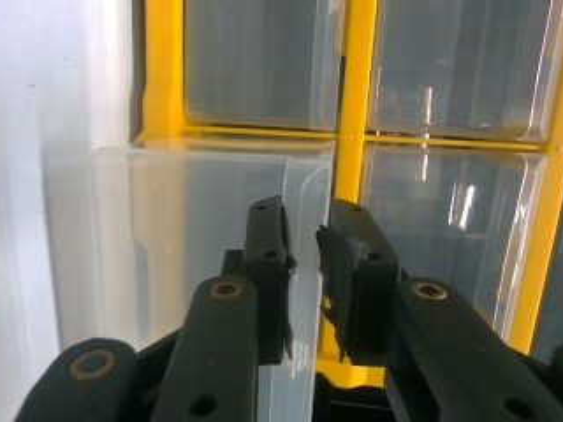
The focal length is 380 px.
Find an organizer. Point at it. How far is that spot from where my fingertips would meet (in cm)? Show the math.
Where the fingertips would meet: pixel (296, 232), depth ≈ 11.2 cm
Organizer: pixel (263, 44), depth ≈ 19.0 cm
Ahead = object depth − fingertip depth = 19.0 − 11.2 = 7.8 cm
Right of the fingertips ≈ -1.1 cm
Down from the fingertips ≈ -8.9 cm
Total distance = √(ahead² + right² + down²) = √(7.8² + (-1.1)² + (-8.9)²) = 11.9 cm
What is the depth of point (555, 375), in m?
0.06
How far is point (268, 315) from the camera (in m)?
0.08
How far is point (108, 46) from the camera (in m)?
0.17
